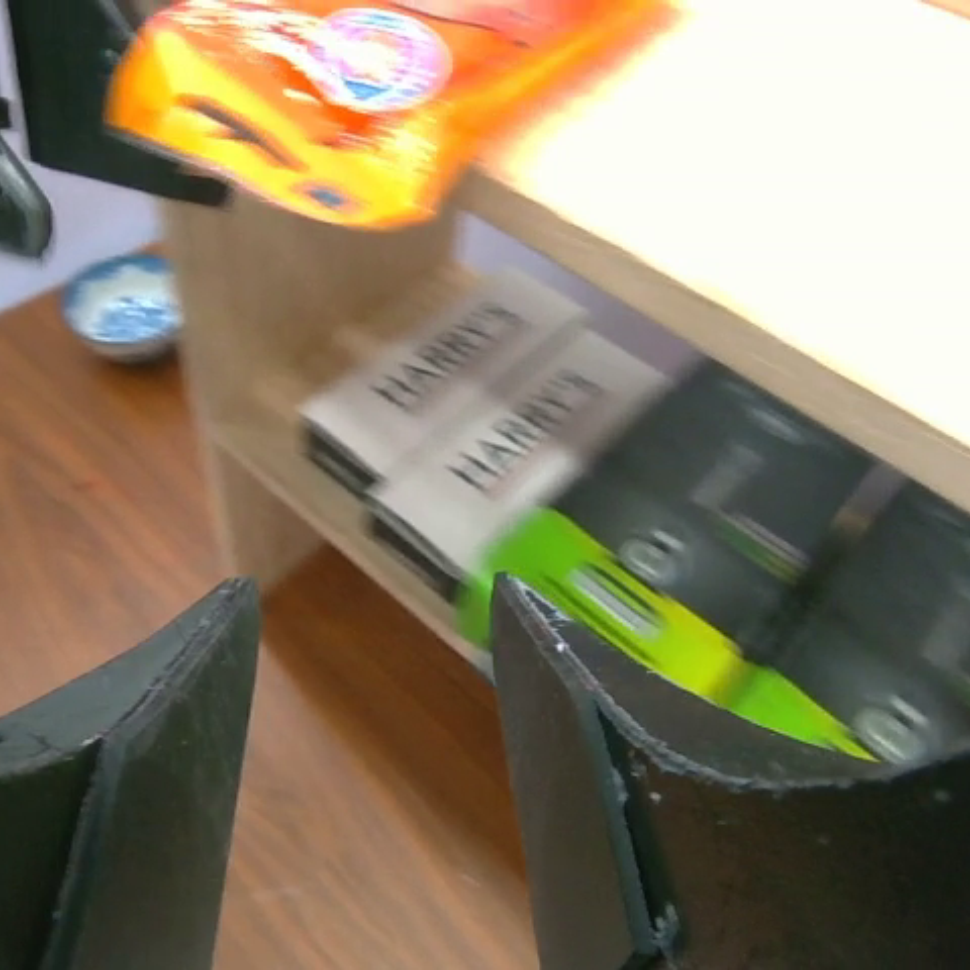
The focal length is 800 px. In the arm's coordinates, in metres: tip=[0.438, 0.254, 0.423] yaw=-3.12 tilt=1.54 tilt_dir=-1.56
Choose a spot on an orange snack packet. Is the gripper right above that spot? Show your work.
Orange snack packet: at (348, 112)
Going straight down, the gripper lands at: (335, 950)
Gap right in the picture: about -0.007 m
Gap up in the picture: about 0.088 m
Picture right, in the arm's axes = (cos(yaw), sin(yaw)) = (cos(-3.12), sin(-3.12)) = (-1.000, -0.022)
Picture up, in the arm's axes = (-sin(yaw), cos(yaw)) = (0.022, -1.000)
Move = gap right * picture right + gap up * picture up = -0.007 * (-1.000, -0.022) + 0.088 * (0.022, -1.000) = (0.009, -0.088) m
New position = tip + move = (0.438, 0.254) + (0.009, -0.088) = (0.447, 0.166) m
Length of the move = sqrt(0.009^2 + (-0.088)^2) = 0.088 m
Lined up (within 0.02 m)? 0.088 >= 0.02, so no
